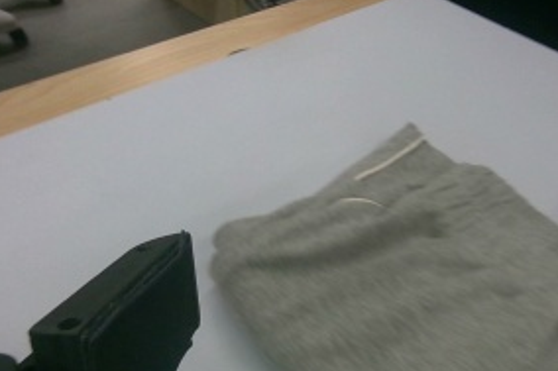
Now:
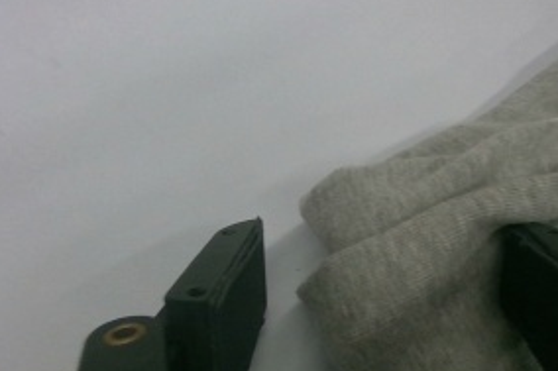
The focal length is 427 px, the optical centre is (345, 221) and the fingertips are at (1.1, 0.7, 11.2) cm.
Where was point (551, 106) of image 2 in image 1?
[342, 184]
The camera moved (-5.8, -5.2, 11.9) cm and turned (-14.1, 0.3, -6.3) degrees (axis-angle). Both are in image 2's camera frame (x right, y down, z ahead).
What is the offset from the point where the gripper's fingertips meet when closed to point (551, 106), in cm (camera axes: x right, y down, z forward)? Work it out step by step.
Match in image 1: (342, 184)
Lens distortion: small
Corrected for the turn = (342, 184) rotated by (14.1, -0.3, 6.3) degrees = (350, 74)
Parallax in x = 350 - 551 = -201 px
Pixels from centre = 350 - 345 = 5 px
Depth = (focal length · move right - pixels from centre · move ahead) / parallax = (427 · (-5.8) - 5 · 11.9) / (-201) = (-2476.6 - 59.5) / (-201) = -2536.1 / (-201) = 12.6 cm
Right of the camera = (x - centre x) · depth / focal length = (551 - 345) · 12.6 / 427 = 6.1 cm
Down from the camera = (y - centre y) · depth / focal length = (106 - 221) · 12.6 / 427 = -3.4 cm
From the fingertips = (right, down, depth) - fingertips = (6.1, -3.4, 12.6) - (1.1, 0.7, 11.2) = (5.0, -4.1, 1.4) cm
Between the fingers? no
